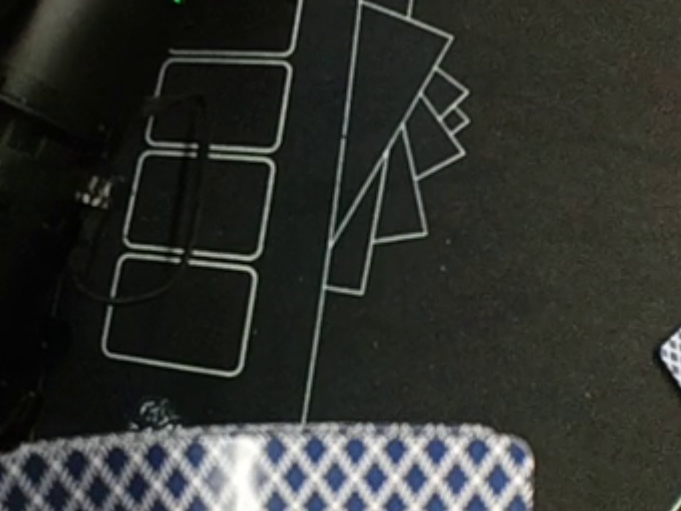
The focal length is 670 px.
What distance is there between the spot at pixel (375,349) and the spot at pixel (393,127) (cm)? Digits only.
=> 7.0
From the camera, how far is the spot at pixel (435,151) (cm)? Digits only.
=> 20.7
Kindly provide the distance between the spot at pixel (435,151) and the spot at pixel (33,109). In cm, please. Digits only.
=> 12.3
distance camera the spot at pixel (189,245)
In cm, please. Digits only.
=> 20.5
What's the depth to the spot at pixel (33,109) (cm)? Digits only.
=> 12.4
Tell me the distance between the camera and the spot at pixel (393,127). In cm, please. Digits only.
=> 21.0
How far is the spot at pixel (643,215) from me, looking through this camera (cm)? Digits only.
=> 19.6
